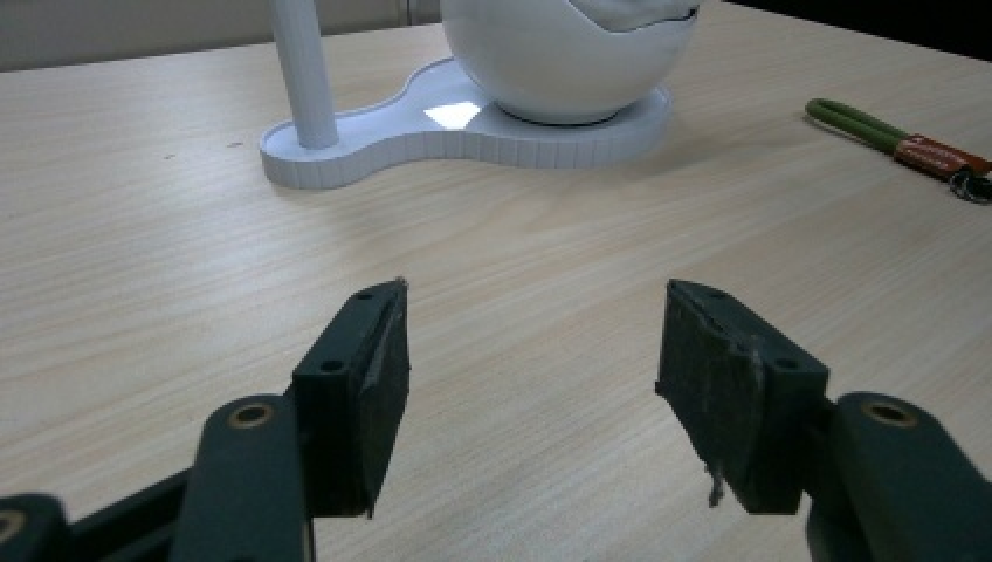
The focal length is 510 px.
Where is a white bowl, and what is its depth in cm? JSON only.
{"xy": [562, 71], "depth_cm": 23.8}
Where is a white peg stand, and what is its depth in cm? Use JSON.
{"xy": [438, 122], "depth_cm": 27.8}
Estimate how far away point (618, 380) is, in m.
0.16
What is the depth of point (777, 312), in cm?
18.9
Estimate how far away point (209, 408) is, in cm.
14.7
